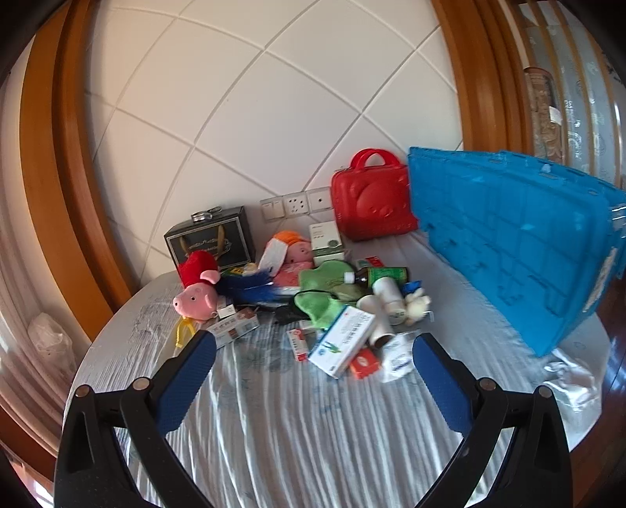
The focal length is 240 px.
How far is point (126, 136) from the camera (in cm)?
56.4
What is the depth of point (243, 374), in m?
0.376
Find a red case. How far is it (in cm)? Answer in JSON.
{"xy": [371, 201], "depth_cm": 67.7}
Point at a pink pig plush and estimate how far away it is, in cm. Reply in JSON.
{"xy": [196, 300], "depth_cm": 49.0}
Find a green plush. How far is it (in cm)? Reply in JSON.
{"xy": [318, 304], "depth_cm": 45.9}
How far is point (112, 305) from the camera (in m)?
0.697
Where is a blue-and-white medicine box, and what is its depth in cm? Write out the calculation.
Pixel: (342, 340)
Edge pixels: (321, 370), (365, 311)
Size in pixels = √((365 - 321)² + (370 - 311)²) = 74 px
Actual size ≈ 11.8 cm
Distance = focal length · actual size / size in pixels = 240 · 11.8 / 74 = 38.3 cm
